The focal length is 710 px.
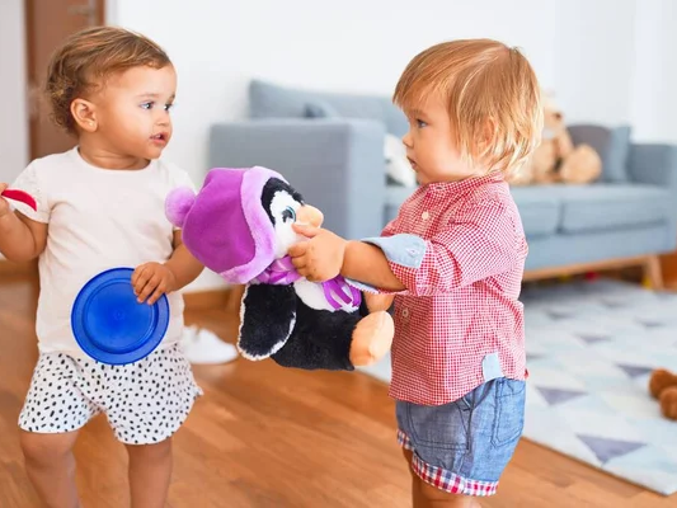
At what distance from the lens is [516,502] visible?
133 centimetres

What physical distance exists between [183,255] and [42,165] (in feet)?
0.78

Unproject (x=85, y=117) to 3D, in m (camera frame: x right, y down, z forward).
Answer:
(-0.36, -0.19, 1.00)

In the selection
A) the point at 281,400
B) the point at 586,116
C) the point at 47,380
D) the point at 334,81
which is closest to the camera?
the point at 47,380

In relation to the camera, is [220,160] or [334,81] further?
[334,81]

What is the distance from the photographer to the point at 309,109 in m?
2.57

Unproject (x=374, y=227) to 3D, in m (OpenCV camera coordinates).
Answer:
(0.11, -0.08, 2.26)

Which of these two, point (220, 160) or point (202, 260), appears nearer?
point (202, 260)

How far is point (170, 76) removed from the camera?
102cm

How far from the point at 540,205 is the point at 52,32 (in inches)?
92.4

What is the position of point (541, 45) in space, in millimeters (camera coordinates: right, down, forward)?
(1168, -1200, 4073)

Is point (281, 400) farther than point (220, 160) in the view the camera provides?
No

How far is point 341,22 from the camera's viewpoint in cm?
308

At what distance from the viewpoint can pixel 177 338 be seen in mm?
1067

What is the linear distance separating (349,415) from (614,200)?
1961mm

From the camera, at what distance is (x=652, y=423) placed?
1.73 metres

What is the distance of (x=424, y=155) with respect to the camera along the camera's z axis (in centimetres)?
88

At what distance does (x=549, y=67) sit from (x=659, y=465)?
316 centimetres

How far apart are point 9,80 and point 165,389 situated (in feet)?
9.46

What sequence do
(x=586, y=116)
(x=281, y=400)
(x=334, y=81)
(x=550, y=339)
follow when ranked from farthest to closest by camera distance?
1. (x=586, y=116)
2. (x=334, y=81)
3. (x=550, y=339)
4. (x=281, y=400)

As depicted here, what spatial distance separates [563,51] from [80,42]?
3.70 m

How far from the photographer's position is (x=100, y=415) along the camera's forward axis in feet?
5.46

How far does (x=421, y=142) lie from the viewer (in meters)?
0.87
